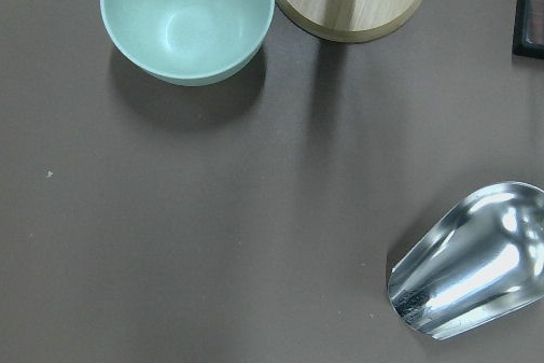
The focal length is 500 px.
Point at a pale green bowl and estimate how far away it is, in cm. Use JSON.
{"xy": [190, 25], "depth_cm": 43.1}
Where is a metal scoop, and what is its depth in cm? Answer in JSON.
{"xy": [499, 251], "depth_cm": 40.4}
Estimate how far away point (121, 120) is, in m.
0.43
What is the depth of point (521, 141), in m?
0.44
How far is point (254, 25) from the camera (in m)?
0.41
